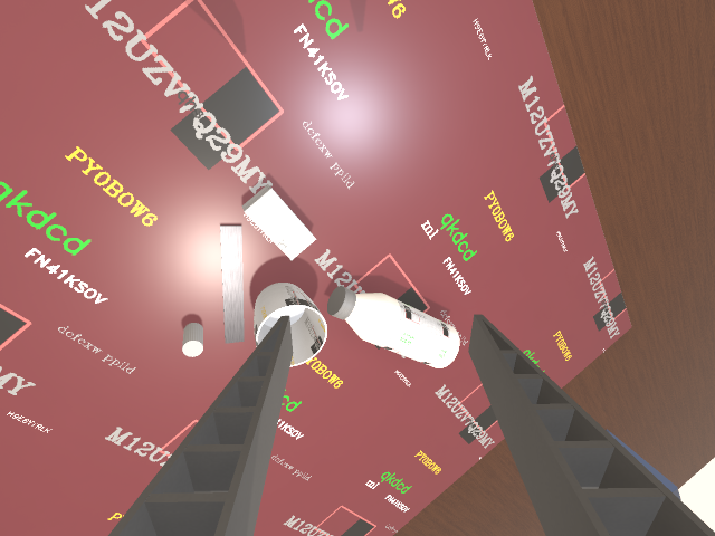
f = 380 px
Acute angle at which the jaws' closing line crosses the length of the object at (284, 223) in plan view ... 54°
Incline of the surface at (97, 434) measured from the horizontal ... 0°
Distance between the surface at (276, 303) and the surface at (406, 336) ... 13.7 cm
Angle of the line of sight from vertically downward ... 31°
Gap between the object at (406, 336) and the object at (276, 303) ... 1.2 cm
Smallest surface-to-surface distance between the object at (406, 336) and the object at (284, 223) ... 5.4 cm
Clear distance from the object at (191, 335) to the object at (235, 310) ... 1.9 cm
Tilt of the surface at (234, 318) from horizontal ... 0°
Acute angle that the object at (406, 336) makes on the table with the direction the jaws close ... 34°
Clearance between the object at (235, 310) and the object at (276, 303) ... 1.0 cm
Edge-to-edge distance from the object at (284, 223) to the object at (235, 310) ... 1.2 cm
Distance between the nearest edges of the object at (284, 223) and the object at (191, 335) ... 10.4 cm
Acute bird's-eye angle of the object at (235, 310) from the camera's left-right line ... 84°
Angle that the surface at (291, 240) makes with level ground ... 0°
